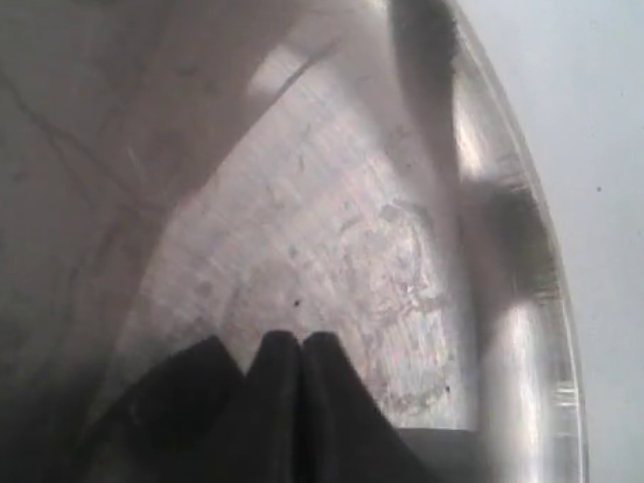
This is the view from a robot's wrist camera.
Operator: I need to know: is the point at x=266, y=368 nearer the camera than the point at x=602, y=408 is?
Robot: yes
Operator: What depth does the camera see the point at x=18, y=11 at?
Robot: Somewhere near 9.4cm.
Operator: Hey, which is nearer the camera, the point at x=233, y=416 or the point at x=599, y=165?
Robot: Closer: the point at x=233, y=416
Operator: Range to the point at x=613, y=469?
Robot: The point at x=613, y=469 sits about 21.0cm away.
